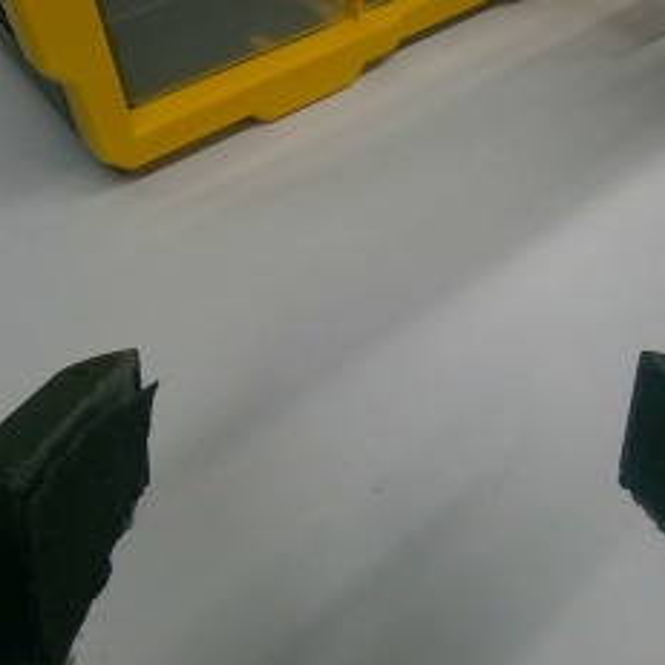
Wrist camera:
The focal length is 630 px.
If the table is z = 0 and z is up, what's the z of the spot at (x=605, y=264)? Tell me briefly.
Relative to the table, the height of the spot at (x=605, y=264) is 0.0 inches.

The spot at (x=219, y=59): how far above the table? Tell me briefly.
The spot at (x=219, y=59) is 1.2 inches above the table.

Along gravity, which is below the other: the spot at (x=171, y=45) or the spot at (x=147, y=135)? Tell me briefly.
Of the spot at (x=171, y=45) and the spot at (x=147, y=135), the spot at (x=147, y=135) is lower.

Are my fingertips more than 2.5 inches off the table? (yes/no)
Yes

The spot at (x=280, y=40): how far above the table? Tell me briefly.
The spot at (x=280, y=40) is 1.1 inches above the table.

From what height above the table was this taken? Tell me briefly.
The lens's height over the table is 7.3 inches.

